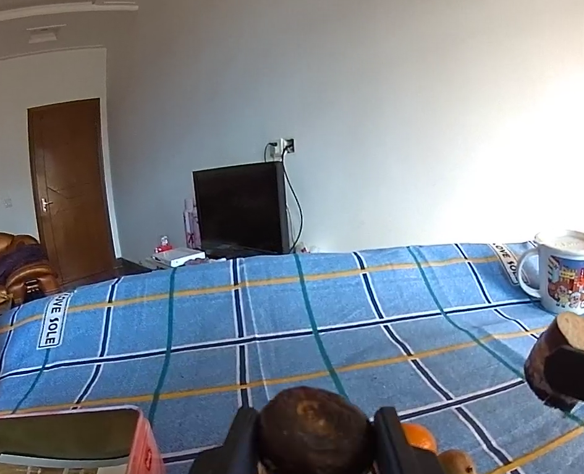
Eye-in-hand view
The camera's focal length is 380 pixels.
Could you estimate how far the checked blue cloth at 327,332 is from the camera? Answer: approx. 385mm
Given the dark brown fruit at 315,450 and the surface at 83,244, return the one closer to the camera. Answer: the dark brown fruit at 315,450
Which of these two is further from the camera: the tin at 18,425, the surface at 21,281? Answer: the surface at 21,281
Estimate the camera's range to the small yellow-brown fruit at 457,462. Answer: approx. 163mm
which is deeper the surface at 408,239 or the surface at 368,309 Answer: the surface at 408,239
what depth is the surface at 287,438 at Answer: approx. 94mm
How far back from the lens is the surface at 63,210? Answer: approx. 3767mm
